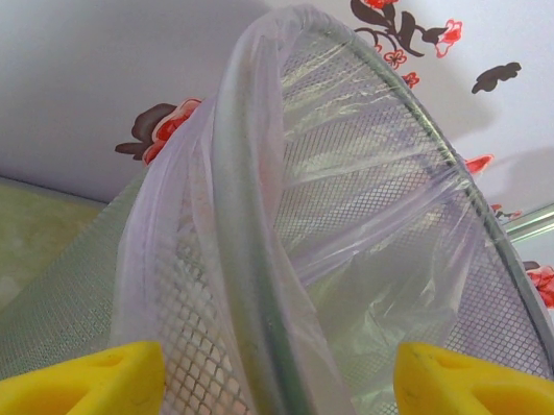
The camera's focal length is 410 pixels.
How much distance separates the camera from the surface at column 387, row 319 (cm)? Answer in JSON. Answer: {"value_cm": 28.6}
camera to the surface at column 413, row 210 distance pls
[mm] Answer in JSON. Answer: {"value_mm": 281}
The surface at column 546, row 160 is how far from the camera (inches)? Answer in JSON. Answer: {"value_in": 20.9}
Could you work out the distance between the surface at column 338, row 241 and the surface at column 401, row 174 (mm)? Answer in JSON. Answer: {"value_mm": 62}
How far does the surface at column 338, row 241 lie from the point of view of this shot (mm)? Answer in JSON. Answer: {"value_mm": 288}
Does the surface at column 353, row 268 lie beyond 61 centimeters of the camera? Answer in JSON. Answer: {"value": false}
